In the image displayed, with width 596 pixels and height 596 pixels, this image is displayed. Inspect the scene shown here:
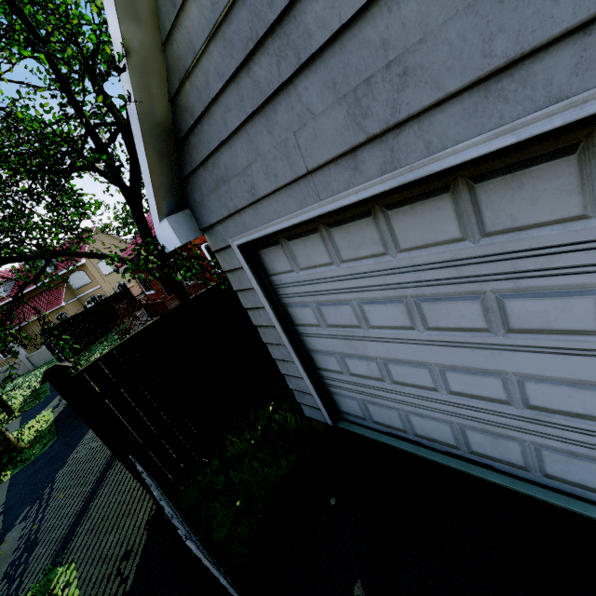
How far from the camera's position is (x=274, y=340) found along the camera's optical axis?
350 centimetres

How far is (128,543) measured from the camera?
4.24m

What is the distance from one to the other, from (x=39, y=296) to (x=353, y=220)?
41612 millimetres

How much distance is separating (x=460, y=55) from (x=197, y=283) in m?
12.3

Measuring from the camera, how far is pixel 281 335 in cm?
331

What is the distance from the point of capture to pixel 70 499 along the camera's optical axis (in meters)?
5.81

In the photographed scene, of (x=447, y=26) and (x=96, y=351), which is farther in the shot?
(x=96, y=351)

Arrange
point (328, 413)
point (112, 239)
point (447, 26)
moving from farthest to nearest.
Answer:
point (112, 239), point (328, 413), point (447, 26)

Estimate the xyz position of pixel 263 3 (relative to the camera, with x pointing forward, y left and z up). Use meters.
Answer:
(1.58, 0.19, 1.56)

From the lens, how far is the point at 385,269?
6.98ft

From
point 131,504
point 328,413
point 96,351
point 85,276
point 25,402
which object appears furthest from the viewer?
point 85,276

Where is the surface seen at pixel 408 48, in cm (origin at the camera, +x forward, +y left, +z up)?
(129, -48, 108)

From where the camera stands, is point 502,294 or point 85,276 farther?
point 85,276

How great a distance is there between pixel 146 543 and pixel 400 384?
4.23 metres

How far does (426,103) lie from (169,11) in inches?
74.7

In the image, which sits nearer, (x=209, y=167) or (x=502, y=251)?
(x=502, y=251)

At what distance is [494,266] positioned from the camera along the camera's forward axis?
1649 millimetres

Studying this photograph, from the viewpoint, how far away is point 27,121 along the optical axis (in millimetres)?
10719

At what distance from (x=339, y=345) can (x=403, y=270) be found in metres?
1.19

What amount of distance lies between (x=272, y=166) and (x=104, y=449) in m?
7.92

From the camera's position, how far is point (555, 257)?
4.76ft

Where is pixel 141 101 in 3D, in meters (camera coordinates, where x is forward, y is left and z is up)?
(2.14, 1.13, 1.41)

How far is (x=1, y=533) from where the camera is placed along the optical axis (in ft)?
19.4
